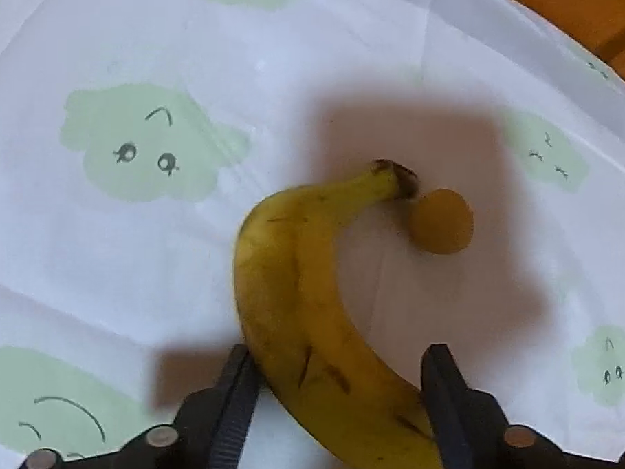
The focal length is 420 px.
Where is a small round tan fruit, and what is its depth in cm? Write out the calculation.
Pixel: (442, 220)
Opposite edges: (429, 192), (451, 254)
Size in the image = √((451 − 429)² + (254 − 192)²) = 66 px
Actual size ≈ 2.4 cm
Distance from the camera = focal length × actual size / size in the image = 420 × 2.4 / 66 = 15.3 cm
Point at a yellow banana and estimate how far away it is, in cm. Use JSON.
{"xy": [313, 327], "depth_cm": 10.7}
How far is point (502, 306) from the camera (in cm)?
17.0
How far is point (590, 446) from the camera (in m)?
0.172
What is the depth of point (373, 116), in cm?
16.9
